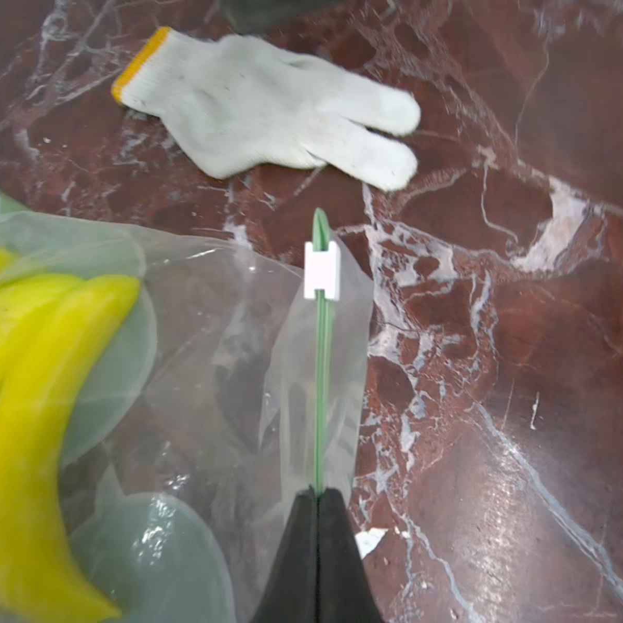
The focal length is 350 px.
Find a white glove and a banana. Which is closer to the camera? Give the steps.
White glove: at (250, 102), depth ≈ 23.0 cm
Banana: at (36, 582), depth ≈ 14.2 cm
Comparison: 14.2 < 23.0
Answer: banana
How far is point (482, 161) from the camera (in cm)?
22.0
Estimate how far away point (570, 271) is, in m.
0.194
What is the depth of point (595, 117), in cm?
22.5
